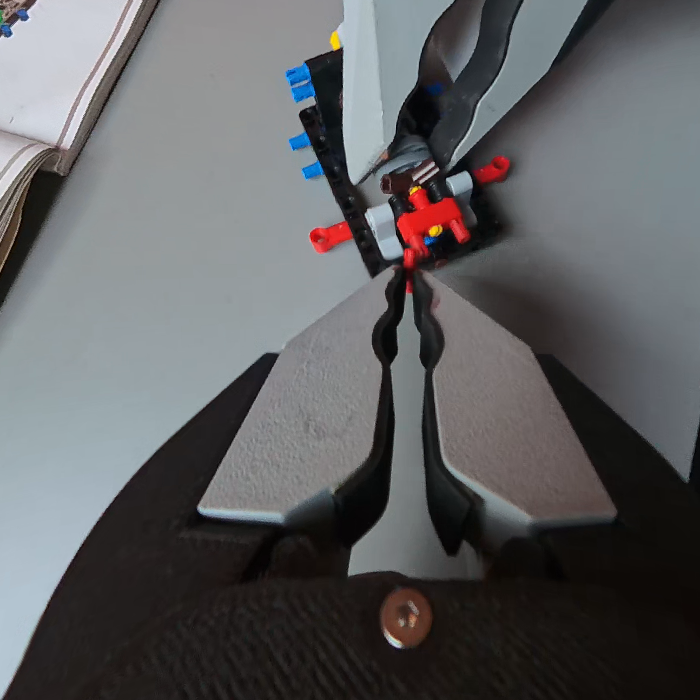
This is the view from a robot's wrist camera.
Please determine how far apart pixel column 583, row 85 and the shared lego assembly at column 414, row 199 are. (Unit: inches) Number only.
4.3

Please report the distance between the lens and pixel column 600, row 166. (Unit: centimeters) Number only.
17.0

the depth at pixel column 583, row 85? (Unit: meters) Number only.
0.178

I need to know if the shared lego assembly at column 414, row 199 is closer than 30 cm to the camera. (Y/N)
Y

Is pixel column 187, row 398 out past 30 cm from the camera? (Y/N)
N

